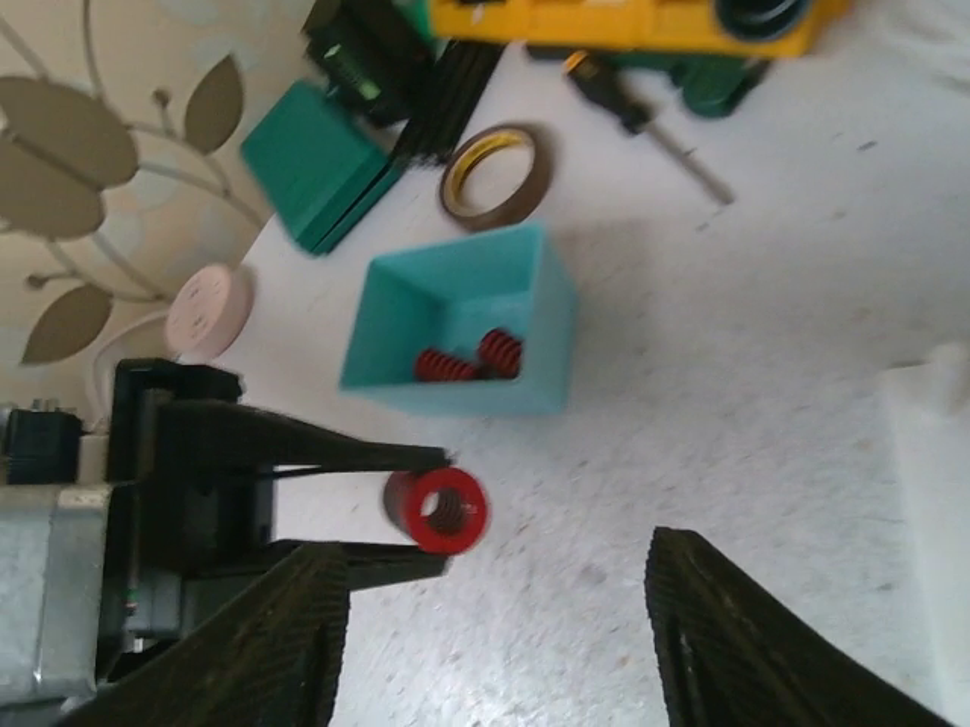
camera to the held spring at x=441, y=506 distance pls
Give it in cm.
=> 20.7 cm
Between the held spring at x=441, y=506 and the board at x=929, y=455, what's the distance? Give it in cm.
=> 23.5 cm
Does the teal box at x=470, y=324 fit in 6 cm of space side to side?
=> No
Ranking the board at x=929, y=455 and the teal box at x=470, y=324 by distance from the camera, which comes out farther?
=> The teal box
